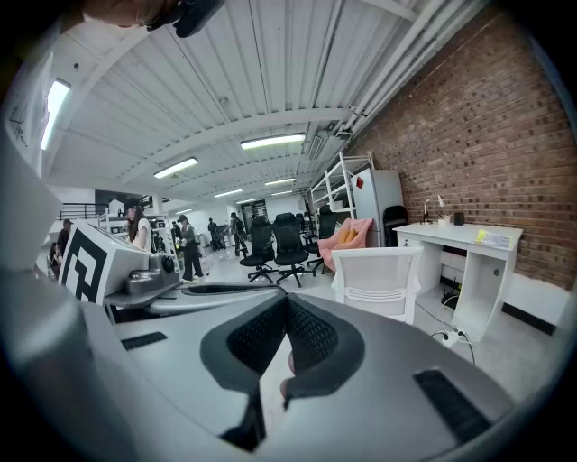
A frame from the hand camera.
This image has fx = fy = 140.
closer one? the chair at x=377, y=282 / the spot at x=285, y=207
It looks like the chair at x=377, y=282 is nearer.
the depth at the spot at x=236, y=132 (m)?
2.064 meters from the camera.
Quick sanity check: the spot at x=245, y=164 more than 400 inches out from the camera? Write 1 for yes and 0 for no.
0
